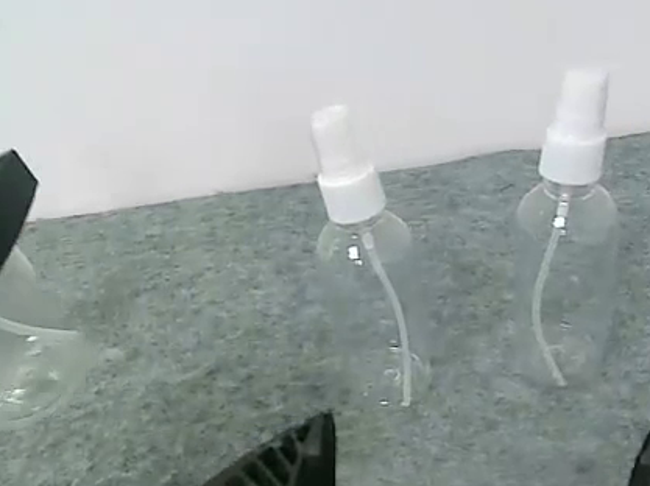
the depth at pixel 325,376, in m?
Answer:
Approx. 0.316 metres.
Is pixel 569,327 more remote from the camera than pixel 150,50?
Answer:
No.
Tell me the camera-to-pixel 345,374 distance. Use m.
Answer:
Approx. 0.314 metres.
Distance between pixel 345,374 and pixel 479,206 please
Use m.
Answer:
Approx. 0.124 metres.
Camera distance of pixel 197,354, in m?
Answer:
Approx. 0.344 metres.
